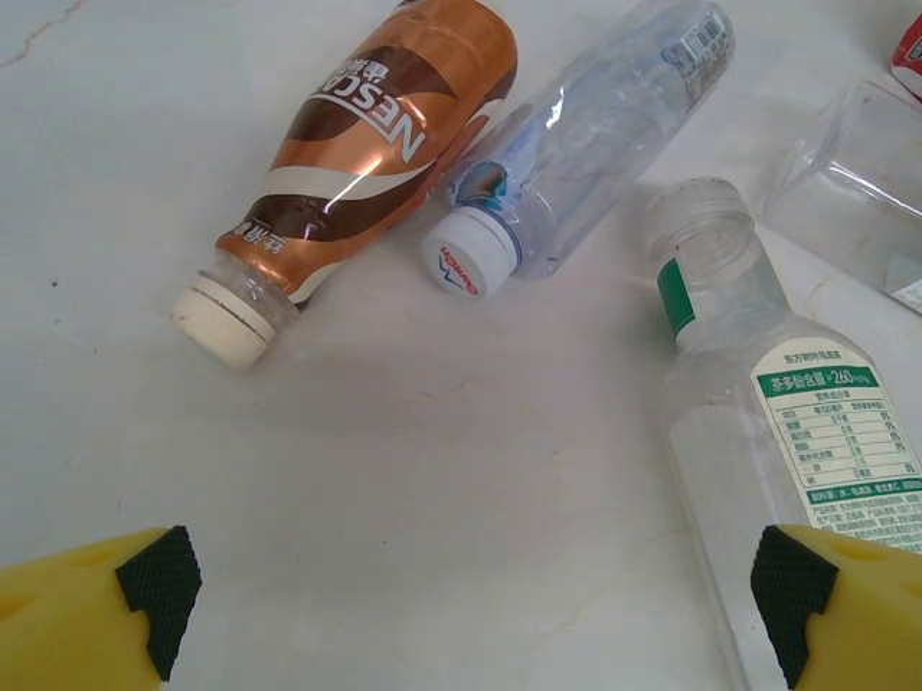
(1) Fill the blank with right or left so the sentence is incorrect for the camera view: 'The gripper is not to the ___ of the green-labelled bottle at (807,432).'
Solution: left
(2) For the slowest grab of the green-labelled bottle at (807,432), should the gripper parked at the left or right edge of the picture be used?
Solution: left
